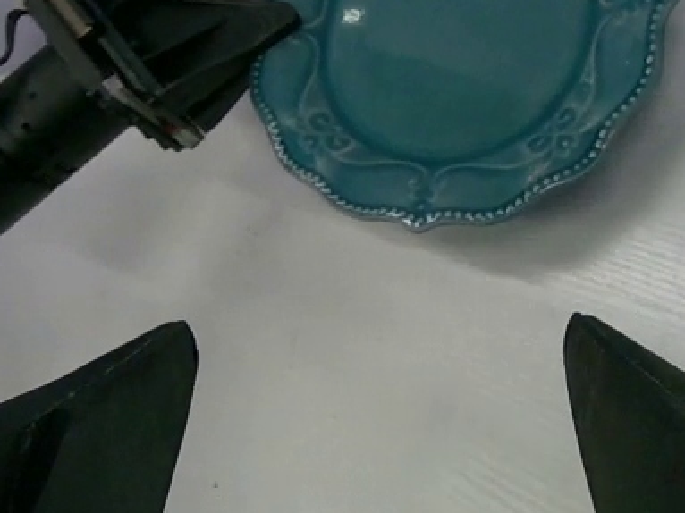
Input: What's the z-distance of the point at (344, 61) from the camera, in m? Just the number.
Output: 0.357
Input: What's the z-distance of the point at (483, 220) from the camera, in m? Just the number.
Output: 0.291
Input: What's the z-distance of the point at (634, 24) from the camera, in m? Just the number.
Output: 0.278
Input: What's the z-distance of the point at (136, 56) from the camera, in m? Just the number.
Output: 0.344
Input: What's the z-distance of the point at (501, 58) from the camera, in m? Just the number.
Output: 0.321
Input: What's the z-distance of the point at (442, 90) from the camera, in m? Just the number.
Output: 0.331
